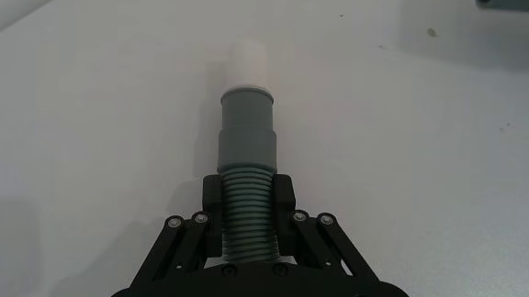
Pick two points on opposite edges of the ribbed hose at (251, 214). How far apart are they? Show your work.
Real size ≈ 2.0 cm
Opposite edges: (223, 216), (271, 213)
Apparent size = √((271 − 223)² + (216 − 213)²) = 48 px
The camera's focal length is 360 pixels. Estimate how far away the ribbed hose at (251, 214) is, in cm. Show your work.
Depth = focal length × real size ÷ apparent size = 360 × 2.0 ÷ 48 = 15.0 cm
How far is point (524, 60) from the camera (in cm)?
21.6
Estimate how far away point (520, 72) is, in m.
0.212
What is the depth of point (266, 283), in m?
0.108
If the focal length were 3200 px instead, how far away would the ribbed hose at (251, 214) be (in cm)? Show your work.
Depth = focal length × real size ÷ apparent size = 3200 × 2.0 ÷ 48 = 133.3 cm
